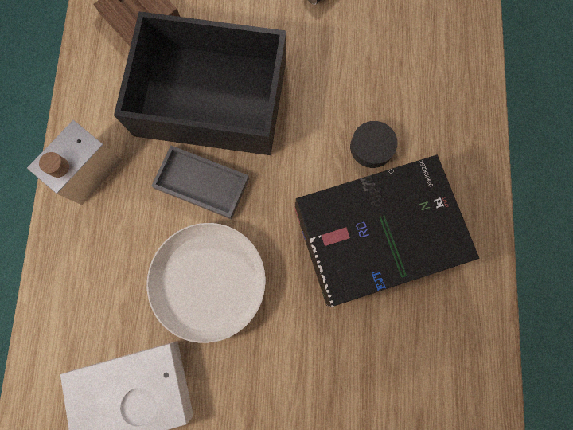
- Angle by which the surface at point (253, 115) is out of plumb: 90°
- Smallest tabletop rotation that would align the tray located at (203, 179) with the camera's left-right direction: 22°
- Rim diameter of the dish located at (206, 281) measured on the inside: 11.4 cm
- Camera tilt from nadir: 11°
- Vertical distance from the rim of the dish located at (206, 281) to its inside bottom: 1.6 cm
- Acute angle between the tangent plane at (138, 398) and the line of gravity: 90°
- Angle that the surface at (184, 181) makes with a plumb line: 90°
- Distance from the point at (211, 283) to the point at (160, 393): 11.0 cm
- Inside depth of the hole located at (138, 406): 0.4 cm
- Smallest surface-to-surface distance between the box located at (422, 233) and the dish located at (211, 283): 4.9 cm
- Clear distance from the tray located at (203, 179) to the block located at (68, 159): 4.6 cm
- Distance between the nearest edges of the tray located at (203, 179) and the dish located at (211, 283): 1.2 cm
